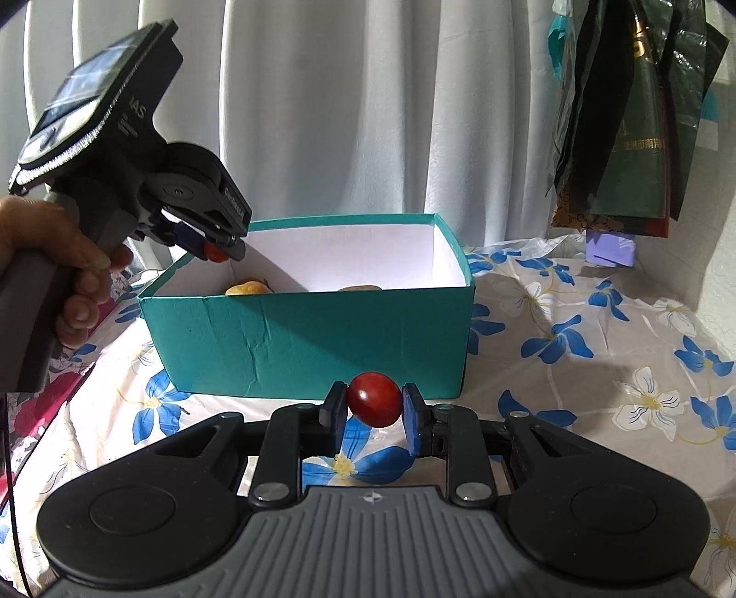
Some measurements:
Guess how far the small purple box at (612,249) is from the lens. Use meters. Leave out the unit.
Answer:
0.368
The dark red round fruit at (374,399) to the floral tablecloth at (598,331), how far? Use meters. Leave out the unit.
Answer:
0.347
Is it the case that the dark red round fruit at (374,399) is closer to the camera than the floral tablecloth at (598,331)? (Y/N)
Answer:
Y
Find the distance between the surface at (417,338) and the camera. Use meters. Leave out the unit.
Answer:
0.259
